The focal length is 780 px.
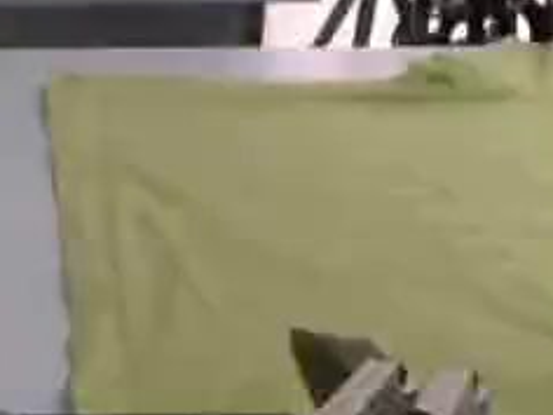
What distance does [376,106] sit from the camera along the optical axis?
0.55m

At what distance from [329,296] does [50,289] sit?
0.12 m

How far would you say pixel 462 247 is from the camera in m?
0.41

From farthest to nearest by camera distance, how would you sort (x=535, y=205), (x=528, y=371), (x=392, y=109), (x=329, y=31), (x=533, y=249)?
(x=329, y=31), (x=392, y=109), (x=535, y=205), (x=533, y=249), (x=528, y=371)

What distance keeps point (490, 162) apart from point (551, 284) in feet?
0.41

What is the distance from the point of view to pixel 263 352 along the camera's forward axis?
315 millimetres

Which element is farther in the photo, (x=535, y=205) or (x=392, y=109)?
(x=392, y=109)

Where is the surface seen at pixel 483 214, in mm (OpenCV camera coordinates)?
(104, 3, 442)

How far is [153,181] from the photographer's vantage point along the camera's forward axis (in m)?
0.42

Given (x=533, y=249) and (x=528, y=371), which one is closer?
(x=528, y=371)

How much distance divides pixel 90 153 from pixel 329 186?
0.14 m

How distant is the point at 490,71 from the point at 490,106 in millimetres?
67

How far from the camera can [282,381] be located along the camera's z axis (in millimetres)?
304

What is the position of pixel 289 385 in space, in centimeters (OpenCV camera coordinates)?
(0.3, 6.6, 30.2)

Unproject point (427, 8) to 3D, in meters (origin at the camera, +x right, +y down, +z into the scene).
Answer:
(0.233, -0.321, 1.311)

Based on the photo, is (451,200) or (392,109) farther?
(392,109)

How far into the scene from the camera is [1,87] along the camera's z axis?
0.51 meters

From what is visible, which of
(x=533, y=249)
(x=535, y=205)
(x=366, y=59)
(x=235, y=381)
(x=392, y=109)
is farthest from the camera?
(x=366, y=59)

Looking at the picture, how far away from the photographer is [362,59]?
642 mm

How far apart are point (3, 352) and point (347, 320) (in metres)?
0.14

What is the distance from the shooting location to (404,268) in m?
0.39

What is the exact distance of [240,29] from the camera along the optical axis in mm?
1473

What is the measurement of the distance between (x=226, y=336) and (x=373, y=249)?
0.10 m
